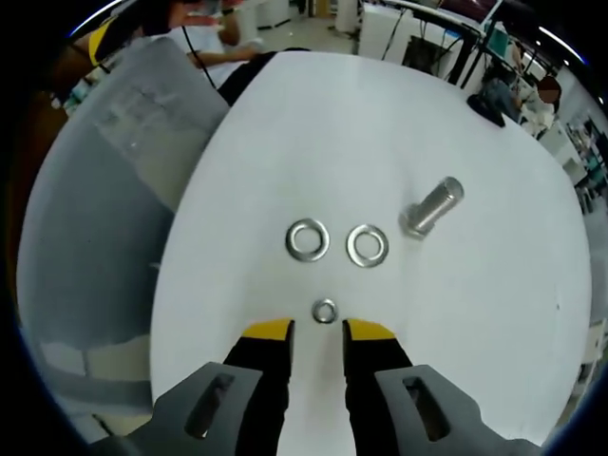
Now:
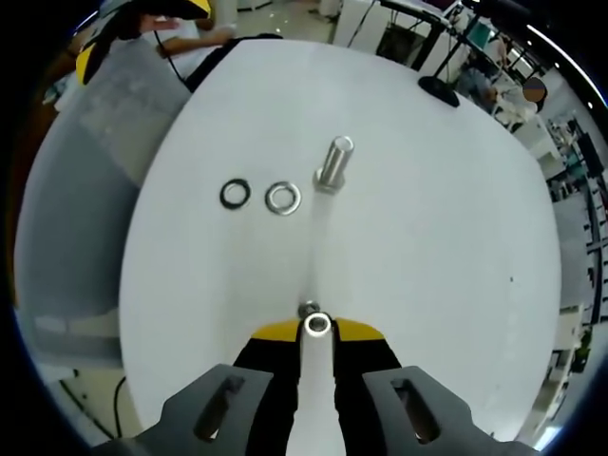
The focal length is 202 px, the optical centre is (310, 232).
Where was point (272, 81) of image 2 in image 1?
[325, 97]
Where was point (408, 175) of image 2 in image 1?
[479, 209]
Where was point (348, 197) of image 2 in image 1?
[432, 239]
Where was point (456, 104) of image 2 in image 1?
[502, 125]
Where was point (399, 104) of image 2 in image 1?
[457, 128]
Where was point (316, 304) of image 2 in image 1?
hidden
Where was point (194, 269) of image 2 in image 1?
hidden
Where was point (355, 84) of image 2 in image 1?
[413, 103]
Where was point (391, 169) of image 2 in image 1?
[466, 204]
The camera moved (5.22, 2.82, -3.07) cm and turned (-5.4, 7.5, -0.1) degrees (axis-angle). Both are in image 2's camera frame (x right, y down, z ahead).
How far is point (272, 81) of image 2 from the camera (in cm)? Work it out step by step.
In image 1: (325, 97)
Lens distortion: too large to triangulate
Estimated depth ≈ 24.9 cm
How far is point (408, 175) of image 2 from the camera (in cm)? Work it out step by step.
In image 1: (479, 209)
Lens distortion: too large to triangulate
Estimated depth ≈ 22.6 cm
